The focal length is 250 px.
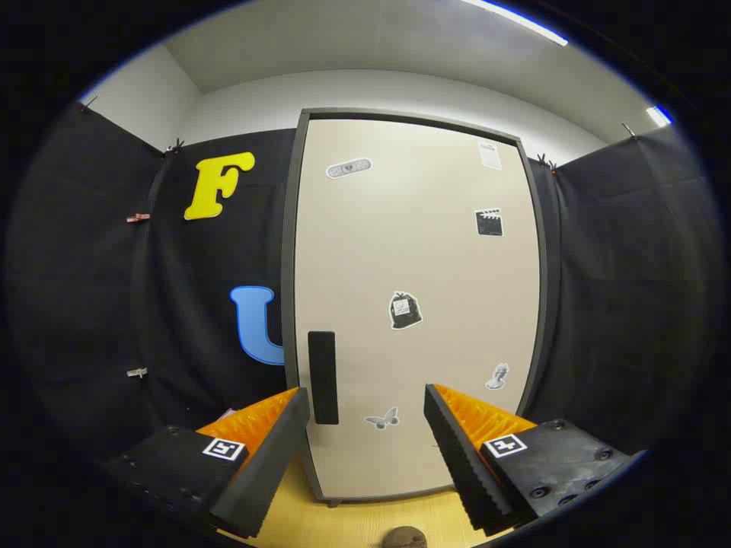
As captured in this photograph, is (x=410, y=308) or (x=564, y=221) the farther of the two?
(x=564, y=221)

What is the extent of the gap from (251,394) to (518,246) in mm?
858

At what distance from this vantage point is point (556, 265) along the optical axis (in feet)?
2.92

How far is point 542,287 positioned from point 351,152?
337mm

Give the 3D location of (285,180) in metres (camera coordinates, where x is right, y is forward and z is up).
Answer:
(-0.279, 0.783, 0.378)

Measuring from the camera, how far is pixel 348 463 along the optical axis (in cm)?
25.8

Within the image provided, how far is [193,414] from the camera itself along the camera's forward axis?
636 millimetres

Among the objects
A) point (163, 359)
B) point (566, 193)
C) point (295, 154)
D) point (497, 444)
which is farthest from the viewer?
point (566, 193)

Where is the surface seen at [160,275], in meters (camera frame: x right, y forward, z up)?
(-0.759, 0.693, 0.003)

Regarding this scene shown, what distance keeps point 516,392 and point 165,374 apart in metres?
1.08

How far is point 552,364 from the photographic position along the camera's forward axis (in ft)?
2.68

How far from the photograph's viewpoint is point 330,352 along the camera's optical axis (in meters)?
0.26

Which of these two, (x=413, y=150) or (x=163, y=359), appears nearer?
(x=413, y=150)

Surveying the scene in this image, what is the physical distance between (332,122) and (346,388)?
396 millimetres

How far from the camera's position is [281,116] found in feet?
2.73

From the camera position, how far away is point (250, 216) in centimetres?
75.3

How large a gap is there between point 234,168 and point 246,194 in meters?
0.16

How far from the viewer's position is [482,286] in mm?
288

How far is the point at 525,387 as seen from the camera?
28.4 centimetres

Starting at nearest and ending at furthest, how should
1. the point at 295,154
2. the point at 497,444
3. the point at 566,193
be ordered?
the point at 497,444 < the point at 295,154 < the point at 566,193

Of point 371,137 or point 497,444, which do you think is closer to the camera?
point 497,444

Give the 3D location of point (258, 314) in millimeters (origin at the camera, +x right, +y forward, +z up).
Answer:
(-318, 685, -136)

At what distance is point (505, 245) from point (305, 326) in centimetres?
27.7
